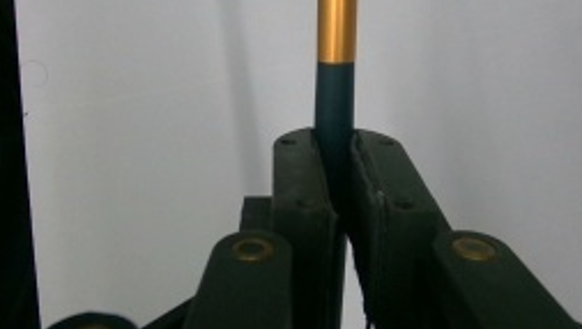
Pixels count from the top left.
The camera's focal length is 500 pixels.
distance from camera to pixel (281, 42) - 7.3 in
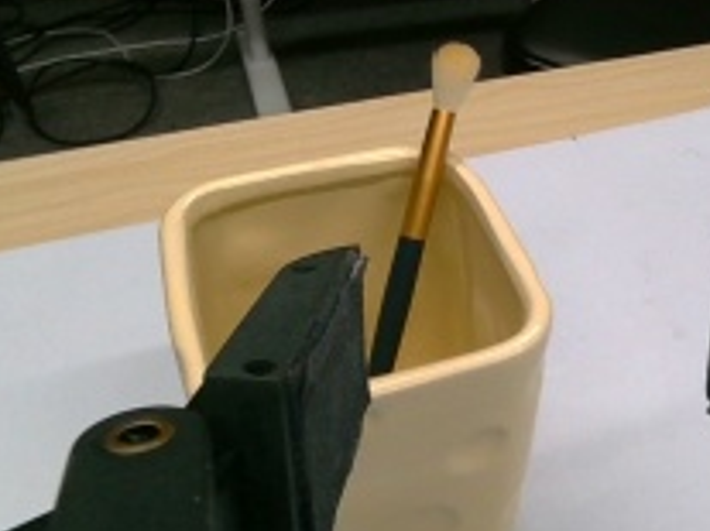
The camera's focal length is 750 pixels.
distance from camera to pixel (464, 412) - 6.4 in
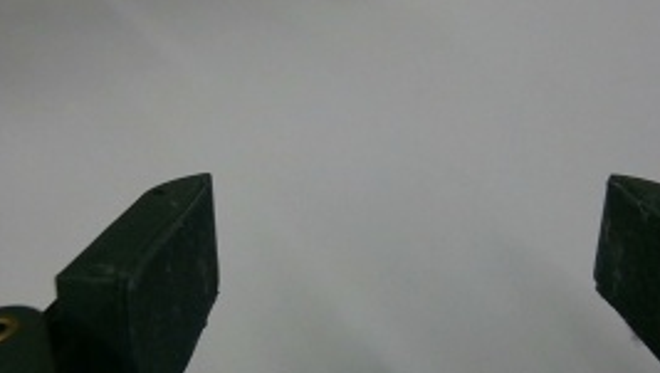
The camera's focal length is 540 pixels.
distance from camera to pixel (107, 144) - 8.7 in
